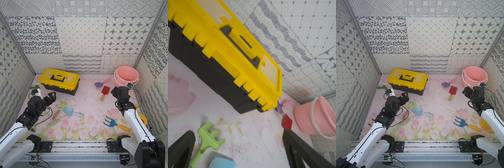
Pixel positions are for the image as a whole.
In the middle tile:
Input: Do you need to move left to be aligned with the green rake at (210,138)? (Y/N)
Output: Y.
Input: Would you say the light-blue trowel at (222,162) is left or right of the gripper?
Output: Left, that's it.
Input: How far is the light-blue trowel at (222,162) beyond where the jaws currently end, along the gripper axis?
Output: The light-blue trowel at (222,162) is 6.8 cm ahead.
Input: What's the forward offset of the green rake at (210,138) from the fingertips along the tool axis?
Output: The green rake at (210,138): 10.2 cm.
